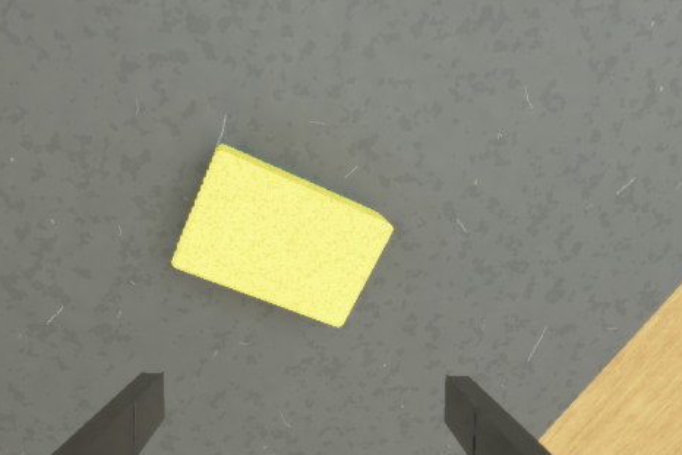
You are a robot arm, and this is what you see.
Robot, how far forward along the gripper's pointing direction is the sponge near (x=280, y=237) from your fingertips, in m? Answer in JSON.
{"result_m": 0.091}
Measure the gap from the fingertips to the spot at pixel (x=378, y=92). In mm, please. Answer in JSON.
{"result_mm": 175}
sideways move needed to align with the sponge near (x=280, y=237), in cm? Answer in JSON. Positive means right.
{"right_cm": -1.2}
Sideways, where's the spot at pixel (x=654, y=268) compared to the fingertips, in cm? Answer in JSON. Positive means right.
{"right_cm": 23.3}
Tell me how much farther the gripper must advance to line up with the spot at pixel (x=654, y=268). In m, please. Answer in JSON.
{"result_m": 0.169}
